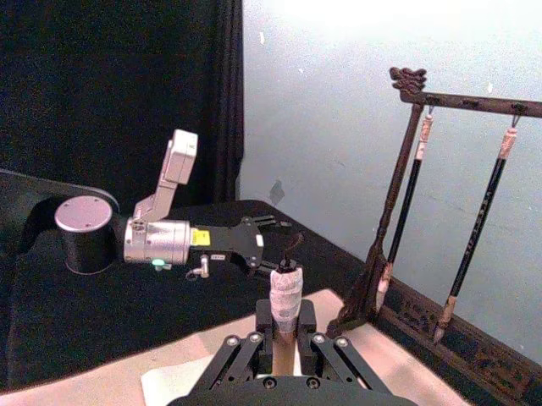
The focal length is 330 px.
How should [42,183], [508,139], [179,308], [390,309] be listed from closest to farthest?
[508,139]
[42,183]
[390,309]
[179,308]

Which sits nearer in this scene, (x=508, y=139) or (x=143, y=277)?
(x=508, y=139)

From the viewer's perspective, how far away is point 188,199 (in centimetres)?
106.8

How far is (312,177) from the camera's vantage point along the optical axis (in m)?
0.818

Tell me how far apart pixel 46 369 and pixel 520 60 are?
71.0cm

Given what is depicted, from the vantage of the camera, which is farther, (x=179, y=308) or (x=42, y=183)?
(x=179, y=308)

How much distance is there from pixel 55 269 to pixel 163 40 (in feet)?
2.087

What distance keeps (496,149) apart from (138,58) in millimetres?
824

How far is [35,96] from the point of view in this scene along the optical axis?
76.3cm

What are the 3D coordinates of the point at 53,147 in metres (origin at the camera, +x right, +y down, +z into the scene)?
(-0.529, -0.137, 0.812)

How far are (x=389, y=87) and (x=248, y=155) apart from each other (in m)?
0.530

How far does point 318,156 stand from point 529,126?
1.367 ft

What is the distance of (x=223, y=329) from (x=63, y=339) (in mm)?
207

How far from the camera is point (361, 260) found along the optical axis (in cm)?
71.4

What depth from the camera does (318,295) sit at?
0.572 m

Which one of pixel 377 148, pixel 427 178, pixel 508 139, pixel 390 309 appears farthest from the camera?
pixel 377 148

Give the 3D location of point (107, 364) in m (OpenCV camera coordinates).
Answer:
(-0.195, 0.195, 0.399)

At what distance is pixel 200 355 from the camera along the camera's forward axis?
1.398 ft

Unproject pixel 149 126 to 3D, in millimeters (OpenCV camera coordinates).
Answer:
(-334, -215, 928)

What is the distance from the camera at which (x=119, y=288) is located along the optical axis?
1.776ft

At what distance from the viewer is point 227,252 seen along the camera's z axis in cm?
42.8

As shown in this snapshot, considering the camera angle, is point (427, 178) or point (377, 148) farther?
point (377, 148)

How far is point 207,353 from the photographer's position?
0.430m
